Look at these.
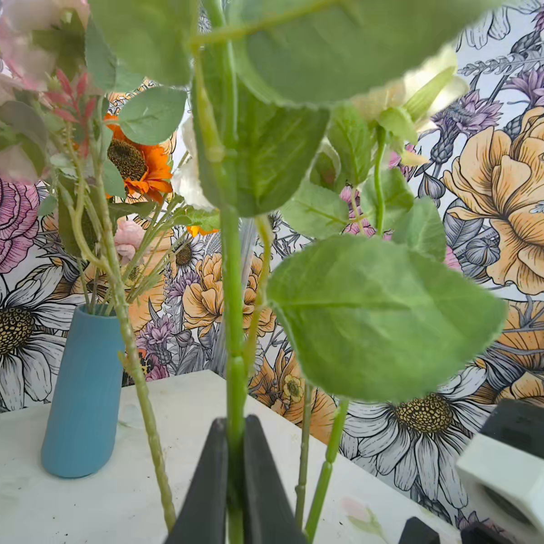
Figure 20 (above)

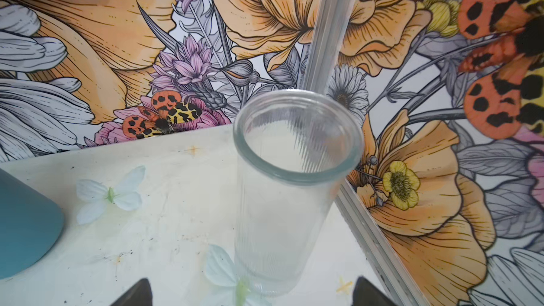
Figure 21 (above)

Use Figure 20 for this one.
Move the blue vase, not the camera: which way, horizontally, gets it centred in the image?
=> right
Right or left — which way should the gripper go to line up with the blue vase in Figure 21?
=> left
